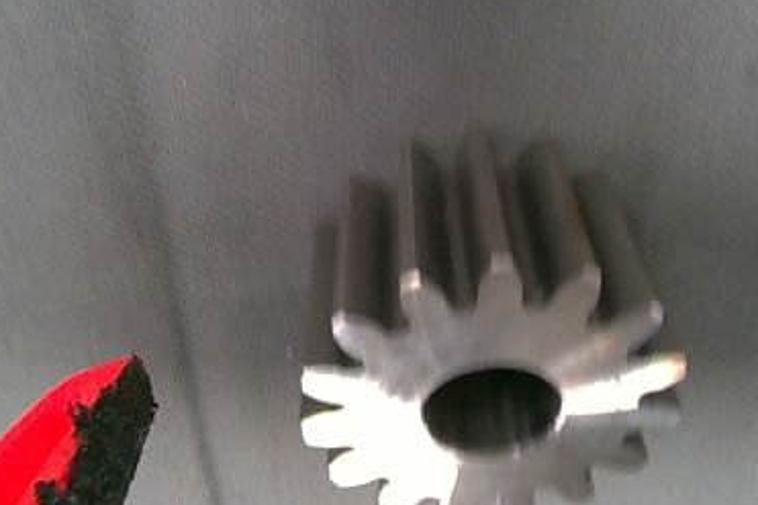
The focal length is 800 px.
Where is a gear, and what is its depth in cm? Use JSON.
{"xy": [487, 315], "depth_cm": 7.6}
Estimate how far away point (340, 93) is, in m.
0.088
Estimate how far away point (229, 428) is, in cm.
12.1
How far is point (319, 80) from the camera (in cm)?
8.7
